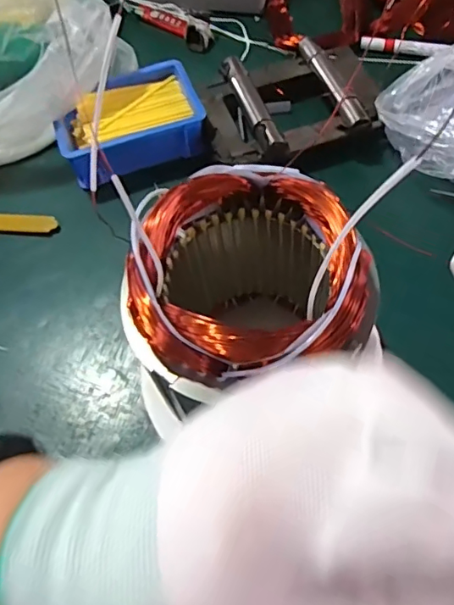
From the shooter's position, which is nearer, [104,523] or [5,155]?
[104,523]

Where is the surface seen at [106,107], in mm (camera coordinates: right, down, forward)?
(-124, -204, 549)

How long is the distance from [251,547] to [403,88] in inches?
19.83

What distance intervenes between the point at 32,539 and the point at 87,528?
0.067 ft

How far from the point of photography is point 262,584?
145 millimetres

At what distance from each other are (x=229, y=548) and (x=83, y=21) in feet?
1.700

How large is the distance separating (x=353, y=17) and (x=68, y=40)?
0.349m

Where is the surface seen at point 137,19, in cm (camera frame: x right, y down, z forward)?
(-11.8, -37.6, 69.1)

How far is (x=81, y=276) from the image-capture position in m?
0.512

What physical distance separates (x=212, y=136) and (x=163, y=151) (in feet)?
0.181

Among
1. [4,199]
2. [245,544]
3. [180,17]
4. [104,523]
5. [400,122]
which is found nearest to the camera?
[245,544]

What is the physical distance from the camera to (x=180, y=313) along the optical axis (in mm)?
296

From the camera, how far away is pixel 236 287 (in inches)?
17.01

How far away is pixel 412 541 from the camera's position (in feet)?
0.433

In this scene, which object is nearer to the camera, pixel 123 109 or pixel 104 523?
pixel 104 523

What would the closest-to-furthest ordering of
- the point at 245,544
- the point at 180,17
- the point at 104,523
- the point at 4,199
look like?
1. the point at 245,544
2. the point at 104,523
3. the point at 4,199
4. the point at 180,17

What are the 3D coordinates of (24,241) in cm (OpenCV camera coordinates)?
(-19.9, -6.2, 53.7)

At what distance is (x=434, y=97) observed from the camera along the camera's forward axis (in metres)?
0.543

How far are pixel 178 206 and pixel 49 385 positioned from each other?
0.769ft

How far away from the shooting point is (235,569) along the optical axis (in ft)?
0.469

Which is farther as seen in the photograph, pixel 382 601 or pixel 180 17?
pixel 180 17

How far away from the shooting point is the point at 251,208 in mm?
350

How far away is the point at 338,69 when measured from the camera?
0.591m
